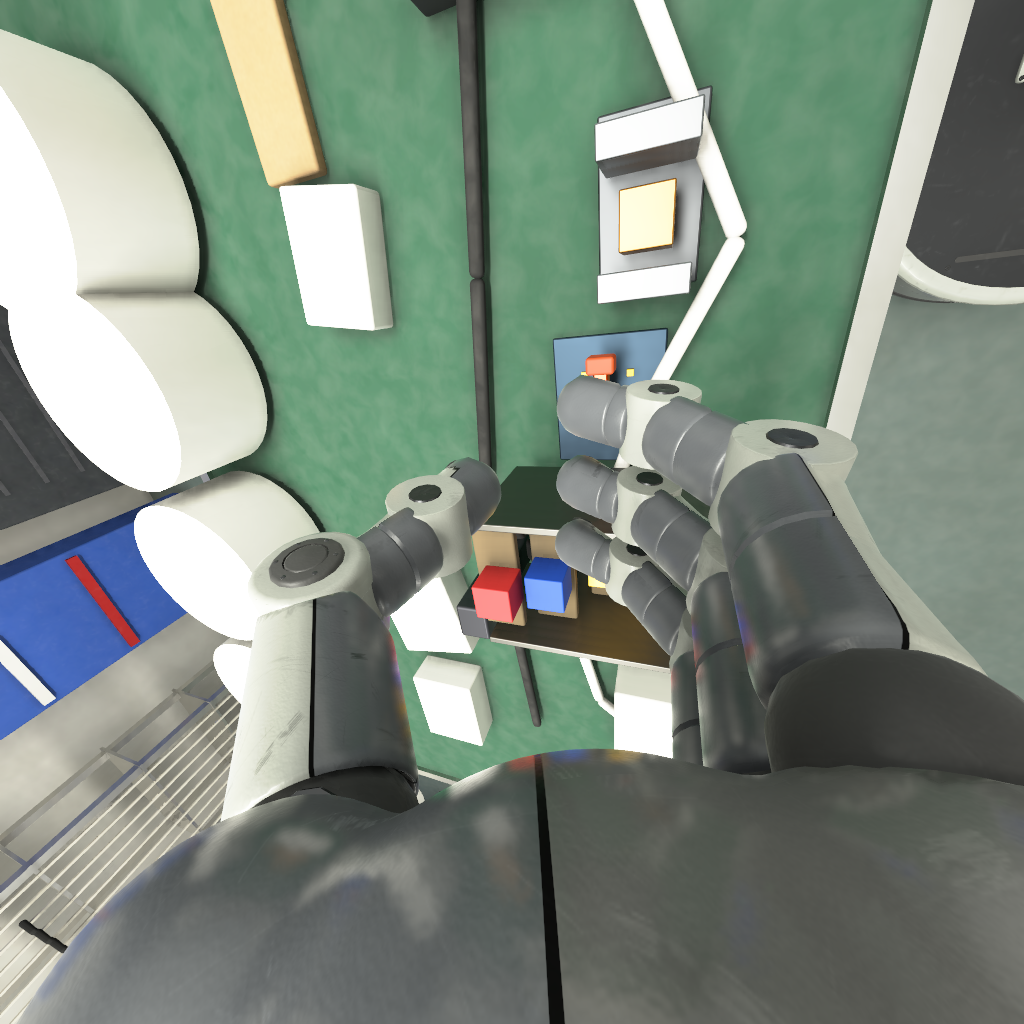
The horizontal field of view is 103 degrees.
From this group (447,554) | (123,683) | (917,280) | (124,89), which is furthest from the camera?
(123,683)

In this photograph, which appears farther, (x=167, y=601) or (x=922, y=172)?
(x=167, y=601)

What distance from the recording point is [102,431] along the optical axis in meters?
0.706

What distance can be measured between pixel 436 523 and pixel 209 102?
887 millimetres

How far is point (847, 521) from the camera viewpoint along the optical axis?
0.216 feet

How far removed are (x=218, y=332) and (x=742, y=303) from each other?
85.7 centimetres

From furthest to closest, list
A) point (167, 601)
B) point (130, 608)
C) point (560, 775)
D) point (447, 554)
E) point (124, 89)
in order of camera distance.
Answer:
point (167, 601) → point (130, 608) → point (124, 89) → point (447, 554) → point (560, 775)

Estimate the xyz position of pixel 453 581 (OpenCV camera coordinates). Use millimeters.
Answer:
(-124, 147, 850)

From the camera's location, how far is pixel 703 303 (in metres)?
0.492

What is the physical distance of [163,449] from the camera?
2.288 ft

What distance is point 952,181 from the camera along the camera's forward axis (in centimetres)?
70.9

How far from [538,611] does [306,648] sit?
536 millimetres

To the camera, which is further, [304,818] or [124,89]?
[124,89]

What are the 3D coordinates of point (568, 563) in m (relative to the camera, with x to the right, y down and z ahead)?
(0.024, 0.022, 0.169)

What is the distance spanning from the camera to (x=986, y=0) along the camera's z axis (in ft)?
2.016

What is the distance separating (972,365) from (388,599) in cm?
153.6

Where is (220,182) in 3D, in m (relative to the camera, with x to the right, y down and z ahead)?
(-0.473, -0.535, 0.650)

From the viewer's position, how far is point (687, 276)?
1.406 ft

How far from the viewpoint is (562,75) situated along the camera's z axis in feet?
1.508

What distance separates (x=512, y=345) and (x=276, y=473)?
656mm

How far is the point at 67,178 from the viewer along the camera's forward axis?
527 millimetres

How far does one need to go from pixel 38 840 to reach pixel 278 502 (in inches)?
114.93

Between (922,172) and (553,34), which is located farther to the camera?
(553,34)
